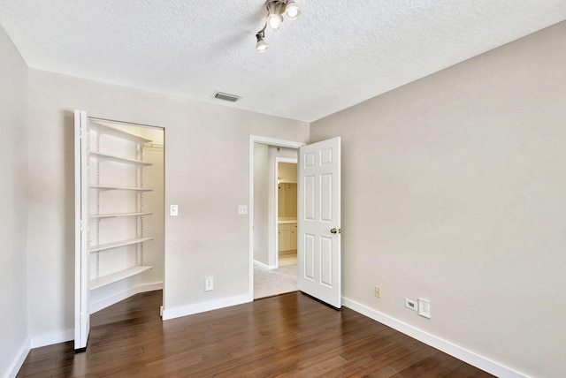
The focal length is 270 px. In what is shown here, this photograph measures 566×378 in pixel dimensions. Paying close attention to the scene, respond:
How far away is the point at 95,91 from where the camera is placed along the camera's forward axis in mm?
2580

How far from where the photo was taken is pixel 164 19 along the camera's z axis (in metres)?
1.69

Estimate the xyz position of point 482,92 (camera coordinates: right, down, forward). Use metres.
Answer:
(1.57, -0.76, 2.09)

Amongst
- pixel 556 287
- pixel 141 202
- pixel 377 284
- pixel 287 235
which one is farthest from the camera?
pixel 287 235

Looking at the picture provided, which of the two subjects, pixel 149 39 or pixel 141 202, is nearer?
pixel 149 39

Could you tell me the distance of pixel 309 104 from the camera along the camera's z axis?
3.22 metres

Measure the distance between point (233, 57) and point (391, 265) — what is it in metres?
2.49

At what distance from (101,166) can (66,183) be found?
2.62 ft

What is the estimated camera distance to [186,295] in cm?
302

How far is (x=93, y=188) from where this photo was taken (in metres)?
3.03

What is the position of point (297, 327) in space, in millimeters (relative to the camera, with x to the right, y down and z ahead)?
(151, 1434, 2748)

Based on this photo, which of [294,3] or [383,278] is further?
[383,278]

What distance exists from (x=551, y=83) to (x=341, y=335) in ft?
8.46

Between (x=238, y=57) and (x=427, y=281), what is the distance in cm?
257

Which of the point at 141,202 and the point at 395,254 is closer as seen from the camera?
the point at 395,254

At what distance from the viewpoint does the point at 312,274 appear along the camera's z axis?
11.8 ft

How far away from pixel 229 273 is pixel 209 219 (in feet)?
2.39

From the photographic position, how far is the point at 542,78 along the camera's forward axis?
5.90 feet

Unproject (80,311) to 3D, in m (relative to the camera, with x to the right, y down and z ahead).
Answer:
(-1.73, 1.05, 2.27)

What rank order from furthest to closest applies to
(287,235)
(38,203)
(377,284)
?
(287,235) > (377,284) > (38,203)

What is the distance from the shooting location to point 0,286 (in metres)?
1.77

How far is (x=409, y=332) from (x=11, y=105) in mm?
3867

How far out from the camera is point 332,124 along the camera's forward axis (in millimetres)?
3566
